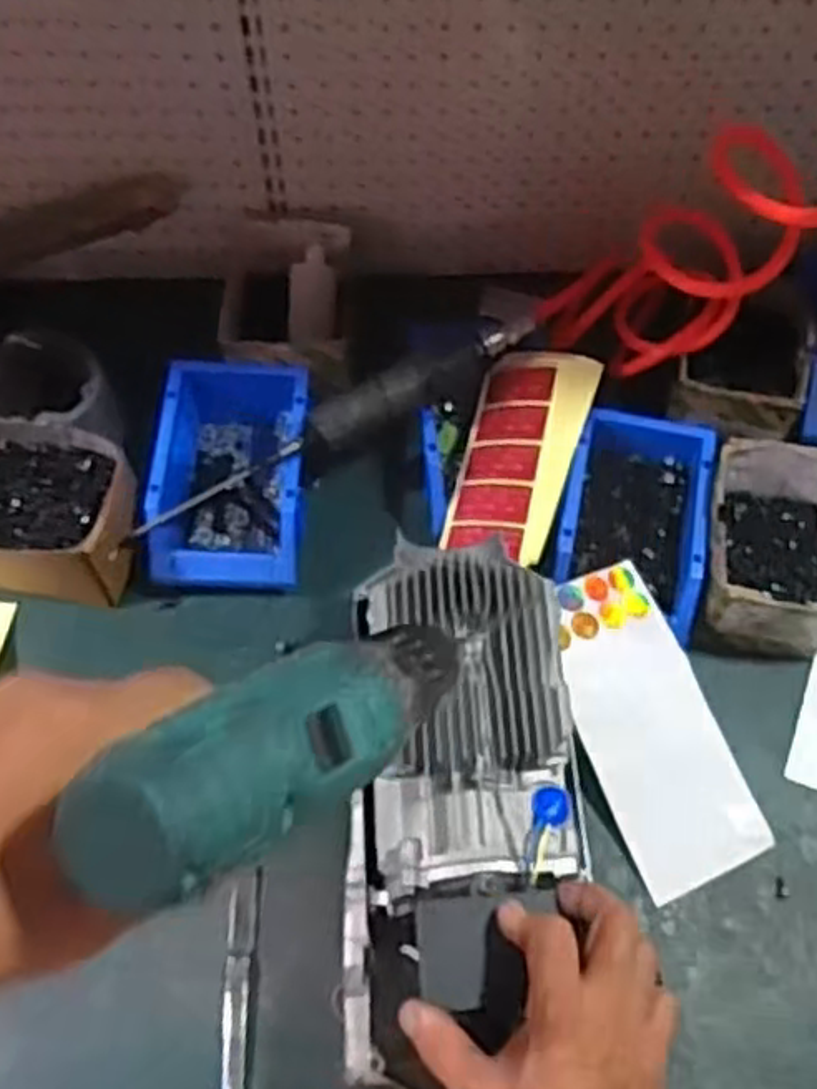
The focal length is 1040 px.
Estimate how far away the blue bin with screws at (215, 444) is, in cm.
85.7
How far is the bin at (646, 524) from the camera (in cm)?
84.9
